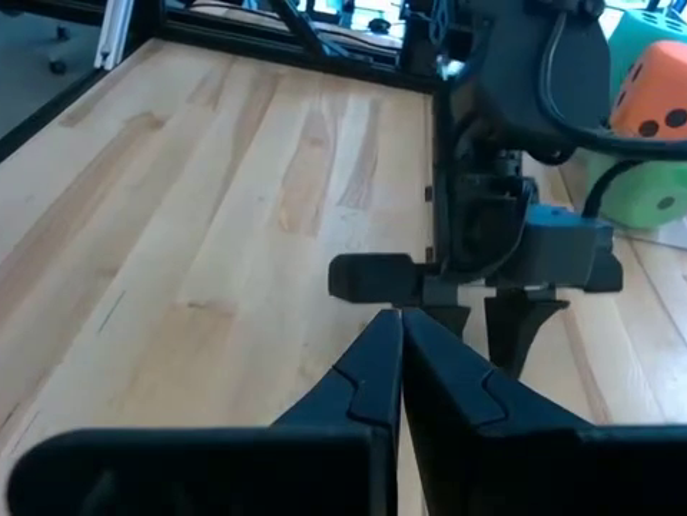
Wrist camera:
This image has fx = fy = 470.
Looking through the camera, the point at column 463, row 347 is about 8.2 centimeters away.
Seen from the camera, the point at column 669, row 361 lies at a depth of 35.4 centimeters.
For the point at column 89, row 232 versus the point at column 6, row 336, the deeper object is the point at column 89, row 232.
The direct distance between the point at column 6, row 336 and the point at column 591, row 324 works out to 41.5 centimeters.
The point at column 591, row 324 has a depth from the camera of 37.1 centimeters.
The depth offset of the point at column 118, row 113 relative to the point at column 69, row 340 is 19.0 centimeters.
Between the point at column 669, row 361 and the point at column 463, row 347, the distance is 36.5 centimeters.
A straight line from the point at column 89, row 232 to the point at column 118, row 113 would be 18.2 centimeters long.
